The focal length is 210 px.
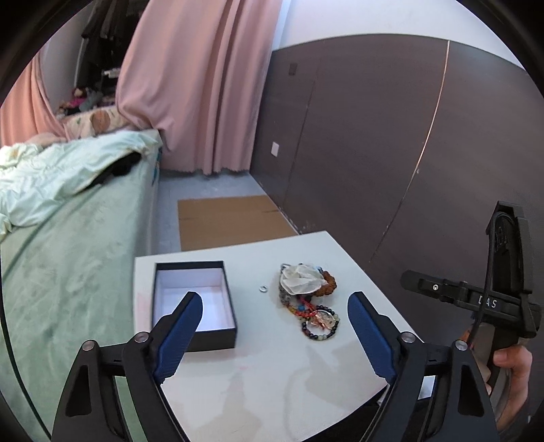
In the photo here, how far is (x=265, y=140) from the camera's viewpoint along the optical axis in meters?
1.524

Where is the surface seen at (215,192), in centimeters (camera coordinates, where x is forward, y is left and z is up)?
(151.2, 43.7, 33.0)

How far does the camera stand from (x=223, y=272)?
0.956ft

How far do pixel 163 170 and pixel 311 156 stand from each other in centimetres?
129.6

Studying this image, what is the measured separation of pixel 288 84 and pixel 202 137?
75.8 cm

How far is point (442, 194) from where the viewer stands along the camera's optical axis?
487 millimetres

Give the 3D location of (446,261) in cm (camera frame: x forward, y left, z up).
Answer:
(49.3, -55.0, -8.0)

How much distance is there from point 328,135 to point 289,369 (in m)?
0.995

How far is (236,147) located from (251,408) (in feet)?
5.616

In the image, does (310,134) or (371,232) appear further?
(310,134)

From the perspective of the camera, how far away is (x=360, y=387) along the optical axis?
8.64 inches

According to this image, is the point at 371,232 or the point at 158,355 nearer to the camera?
the point at 158,355

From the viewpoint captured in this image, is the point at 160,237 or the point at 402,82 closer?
the point at 402,82

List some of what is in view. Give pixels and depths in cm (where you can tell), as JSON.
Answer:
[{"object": "bed", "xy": [68, 258]}, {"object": "open black box", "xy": [212, 307], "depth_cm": 29.4}, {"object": "small silver ring", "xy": [262, 289]}, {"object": "dark panelled wall", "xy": [374, 153], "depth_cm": 71.3}, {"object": "white table", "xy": [272, 367], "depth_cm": 23.8}, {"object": "white cloth", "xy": [301, 278], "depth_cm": 31.4}]

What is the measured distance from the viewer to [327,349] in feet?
0.891

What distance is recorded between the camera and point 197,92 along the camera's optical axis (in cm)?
117.1

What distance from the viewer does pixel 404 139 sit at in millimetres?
577

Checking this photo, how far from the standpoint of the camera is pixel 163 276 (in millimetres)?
278
